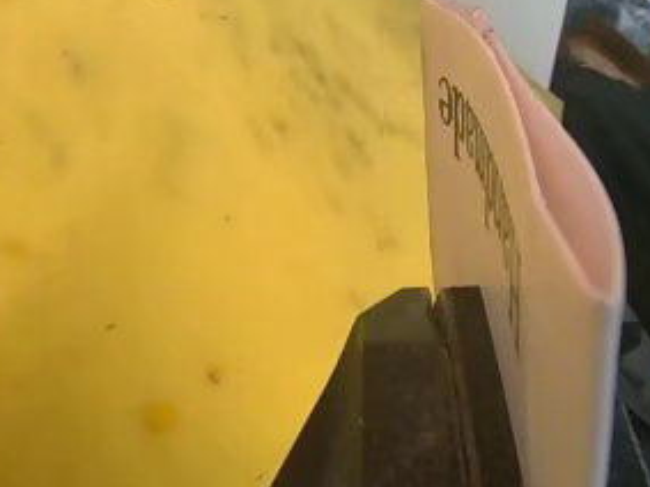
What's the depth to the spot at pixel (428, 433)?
roughly 0.065 meters
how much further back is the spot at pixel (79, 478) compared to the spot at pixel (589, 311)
roughly 0.100 meters
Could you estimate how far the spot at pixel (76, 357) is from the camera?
roughly 0.169 meters
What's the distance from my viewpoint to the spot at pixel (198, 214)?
roughly 0.212 meters
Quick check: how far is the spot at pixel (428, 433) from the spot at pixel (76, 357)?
roughly 0.116 meters
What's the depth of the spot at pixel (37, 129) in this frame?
roughly 0.200 meters
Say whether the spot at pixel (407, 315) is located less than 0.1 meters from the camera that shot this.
yes
